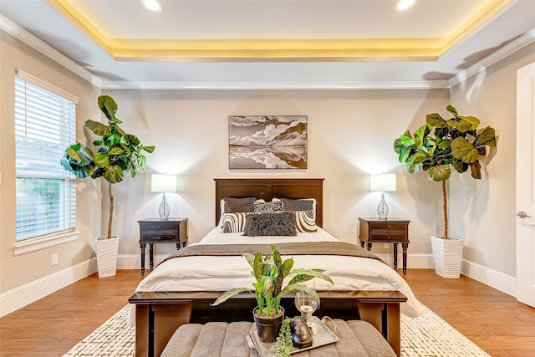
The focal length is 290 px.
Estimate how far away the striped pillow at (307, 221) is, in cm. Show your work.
Edges: (295, 221), (315, 221)
Actual size ≈ 25.0 cm
Size in the image = 315 - 295 = 20 px
Distance from the camera = focal length · actual size / size in the image = 290 · 25.0 / 20 = 362.5 cm
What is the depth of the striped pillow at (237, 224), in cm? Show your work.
Edges: (222, 231), (250, 214)
Actual size ≈ 40.1 cm
Size in the image = √((250 - 222)² + (231 - 214)²) = 33 px
Distance from the camera = focal length · actual size / size in the image = 290 · 40.1 / 33 = 352.4 cm
